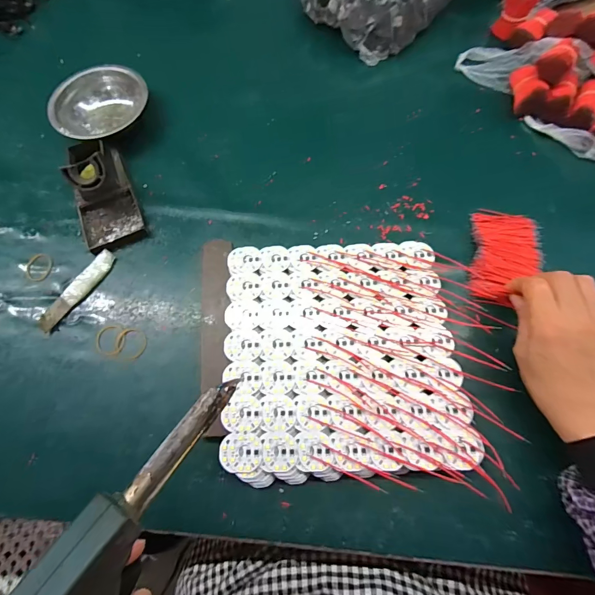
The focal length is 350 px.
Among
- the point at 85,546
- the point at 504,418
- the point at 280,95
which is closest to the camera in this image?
the point at 85,546

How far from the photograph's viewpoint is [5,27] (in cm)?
49.7

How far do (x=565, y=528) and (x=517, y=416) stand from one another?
0.278 feet

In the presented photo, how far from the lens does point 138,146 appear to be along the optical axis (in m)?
0.444

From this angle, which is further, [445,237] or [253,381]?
[445,237]

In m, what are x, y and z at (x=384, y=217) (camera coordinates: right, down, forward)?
(0.105, -0.099, 0.426)

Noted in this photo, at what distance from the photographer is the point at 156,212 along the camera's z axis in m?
0.412

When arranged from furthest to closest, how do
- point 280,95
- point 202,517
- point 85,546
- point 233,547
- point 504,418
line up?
point 280,95 → point 233,547 → point 504,418 → point 202,517 → point 85,546

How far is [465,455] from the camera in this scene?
1.064 ft

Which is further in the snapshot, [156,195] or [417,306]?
[156,195]

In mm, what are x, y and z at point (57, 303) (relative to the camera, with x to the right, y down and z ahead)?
(-263, 5, 367)

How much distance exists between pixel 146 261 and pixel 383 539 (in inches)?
13.97

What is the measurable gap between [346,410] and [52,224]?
0.405 metres

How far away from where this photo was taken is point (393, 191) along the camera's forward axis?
1.438 ft

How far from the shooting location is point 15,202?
0.418 metres

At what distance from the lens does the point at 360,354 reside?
34.9cm

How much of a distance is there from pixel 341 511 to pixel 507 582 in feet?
0.668

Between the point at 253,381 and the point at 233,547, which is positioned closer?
the point at 253,381

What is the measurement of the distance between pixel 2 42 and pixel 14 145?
0.733 feet

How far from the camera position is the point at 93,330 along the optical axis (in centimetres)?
36.8

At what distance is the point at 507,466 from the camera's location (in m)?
0.348

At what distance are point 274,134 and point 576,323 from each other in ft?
1.259

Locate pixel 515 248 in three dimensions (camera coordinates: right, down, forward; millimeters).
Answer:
(243, -58, 408)
